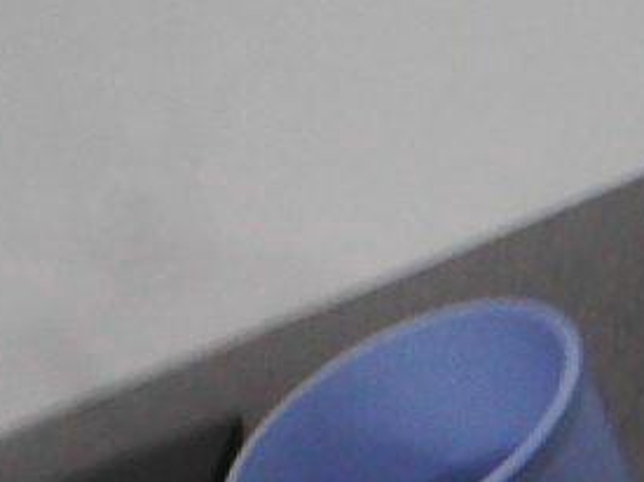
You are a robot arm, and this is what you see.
[request] Can you tell how far point (298, 405) is from the camera? Report lengths in inches. Roughly is fine. Just the number.
[reply] 11
[request] Can you tell how far point (10, 389) is from the camera? Report lengths in inches. Roughly is fine. Just the number.
[reply] 27
[request] Can you tell how far point (275, 434) is from the camera? Report lengths in inches. Roughly is fine. Just the number.
[reply] 10
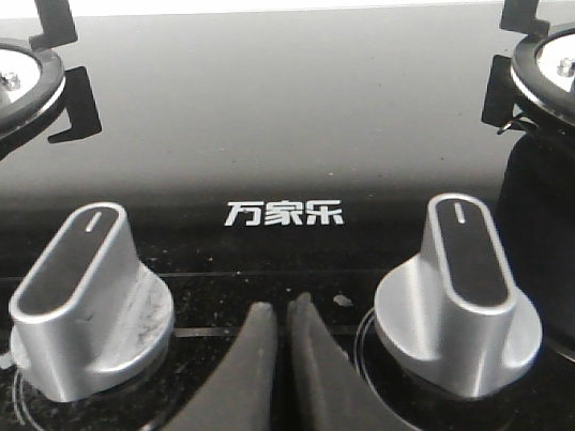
[request] Can you tell how far the knobs near (90, 303) is from the camera? Report lengths in inches. Roughly is fine. Just the number.
[reply] 5
[request] Can you tell how far point (468, 366) is from the camera? Report lengths in inches. Roughly is fine. Just the number.
[reply] 5
[request] Can you tell how far point (401, 255) is from the camera? Report lengths in inches. Roughly is fine. Just the number.
[reply] 8
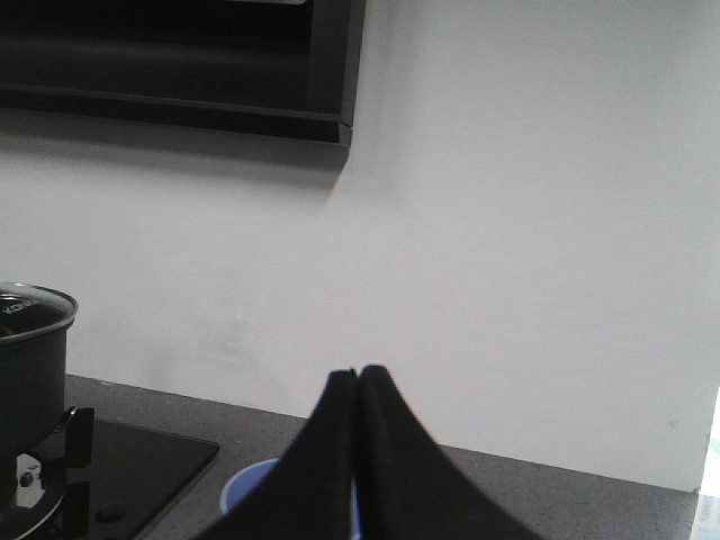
[request] Can you tell how far the dark range hood near (181, 68) is from the camera? Report lengths in inches. Roughly is fine. Just the number.
[reply] 22
[request] Can you tell how far point (124, 457) is from the camera? Report lengths in inches. Roughly is fine. Just the number.
[reply] 20
[request] Can you tell how far the pot near (28, 372) is from the camera? Report lengths in inches. Roughly is fine. Just the number.
[reply] 14
